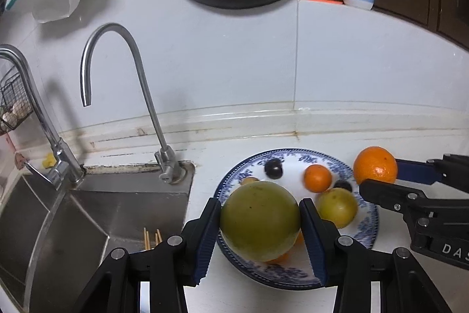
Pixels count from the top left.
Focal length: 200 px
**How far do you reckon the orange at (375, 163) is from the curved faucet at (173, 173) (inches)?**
11.4 in.

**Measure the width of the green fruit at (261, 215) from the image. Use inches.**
1.7 in.

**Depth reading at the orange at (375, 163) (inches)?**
5.5 in.

